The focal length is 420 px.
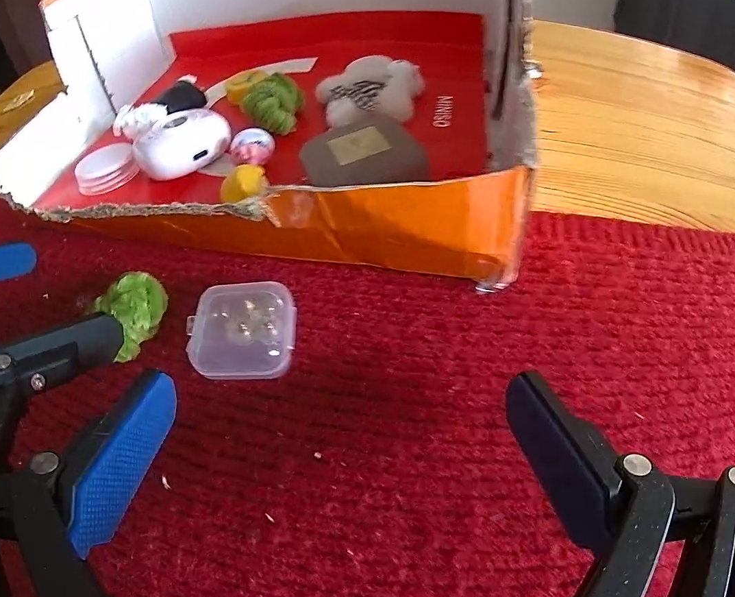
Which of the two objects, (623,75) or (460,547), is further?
(623,75)

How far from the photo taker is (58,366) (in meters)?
0.101

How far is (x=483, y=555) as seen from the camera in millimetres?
101

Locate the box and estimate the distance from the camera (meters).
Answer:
[397, 229], 0.121 meters

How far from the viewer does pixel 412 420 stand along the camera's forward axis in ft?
0.415

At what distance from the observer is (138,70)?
263mm

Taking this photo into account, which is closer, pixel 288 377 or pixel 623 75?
pixel 288 377

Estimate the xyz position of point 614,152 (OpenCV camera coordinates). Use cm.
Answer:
(14.0, -7.7, 19.7)

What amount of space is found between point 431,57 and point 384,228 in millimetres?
189

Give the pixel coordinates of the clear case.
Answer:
(246,332)

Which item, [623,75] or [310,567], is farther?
[623,75]

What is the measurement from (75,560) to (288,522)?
0.248ft

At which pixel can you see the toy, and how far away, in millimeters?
[136,301], 137 millimeters

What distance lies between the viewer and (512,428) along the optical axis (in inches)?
4.17

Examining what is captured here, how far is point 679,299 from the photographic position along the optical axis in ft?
0.453

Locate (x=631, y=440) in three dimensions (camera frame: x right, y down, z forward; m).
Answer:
(0.086, 0.048, 0.113)

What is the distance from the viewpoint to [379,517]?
111 millimetres

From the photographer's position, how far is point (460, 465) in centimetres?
11.7

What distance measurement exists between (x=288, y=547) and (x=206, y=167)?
7.00 inches

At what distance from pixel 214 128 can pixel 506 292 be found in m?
0.157
